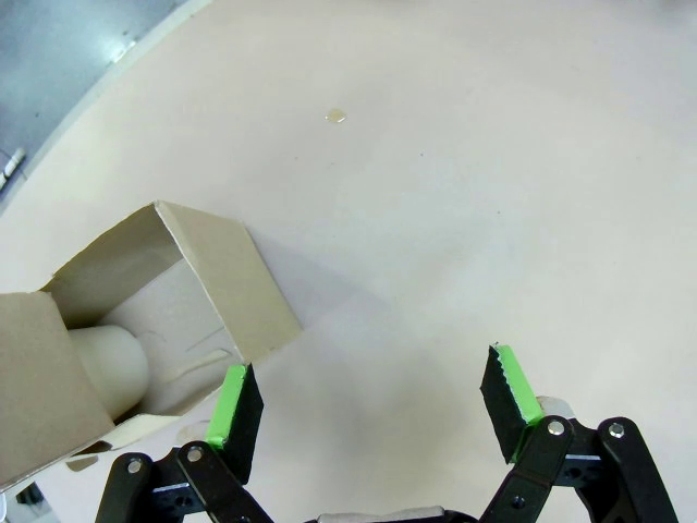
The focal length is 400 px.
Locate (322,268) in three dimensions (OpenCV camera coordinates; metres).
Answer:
(-0.016, 0.001, 0.246)

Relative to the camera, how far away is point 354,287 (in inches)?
9.53

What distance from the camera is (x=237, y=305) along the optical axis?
0.18 metres

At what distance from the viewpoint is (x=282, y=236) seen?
0.25 meters

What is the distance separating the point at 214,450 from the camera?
9.2 centimetres

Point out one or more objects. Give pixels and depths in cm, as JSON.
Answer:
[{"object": "carrier", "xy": [218, 272], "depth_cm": 17.9}]

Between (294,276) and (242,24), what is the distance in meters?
0.20

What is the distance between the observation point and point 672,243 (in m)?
0.21

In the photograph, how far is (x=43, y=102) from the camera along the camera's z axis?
1406mm

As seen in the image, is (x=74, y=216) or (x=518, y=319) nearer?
(x=518, y=319)

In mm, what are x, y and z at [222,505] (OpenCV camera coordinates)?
(-28, 52, 73)

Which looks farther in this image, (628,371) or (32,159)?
(32,159)

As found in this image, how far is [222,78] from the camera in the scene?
0.26 metres

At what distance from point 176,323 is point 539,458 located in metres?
0.25

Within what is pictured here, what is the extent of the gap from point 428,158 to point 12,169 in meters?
2.13

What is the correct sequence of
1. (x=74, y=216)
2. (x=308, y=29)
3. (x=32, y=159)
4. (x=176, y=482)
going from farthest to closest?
(x=32, y=159) > (x=74, y=216) > (x=308, y=29) > (x=176, y=482)

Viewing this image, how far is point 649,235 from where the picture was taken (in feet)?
0.69

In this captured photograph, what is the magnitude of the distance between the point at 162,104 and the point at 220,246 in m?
0.16
